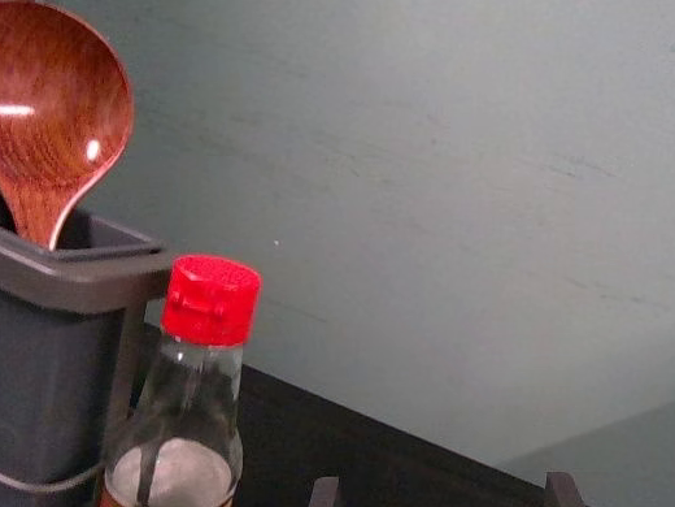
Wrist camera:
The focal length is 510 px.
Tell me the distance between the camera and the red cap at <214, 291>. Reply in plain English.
The red cap at <214, 291> is at a depth of 16.1 cm.
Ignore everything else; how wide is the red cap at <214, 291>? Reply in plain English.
The width across the red cap at <214, 291> works out to 2.7 cm.
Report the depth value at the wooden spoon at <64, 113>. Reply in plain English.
In camera coordinates, the wooden spoon at <64, 113> has a depth of 20.1 cm.
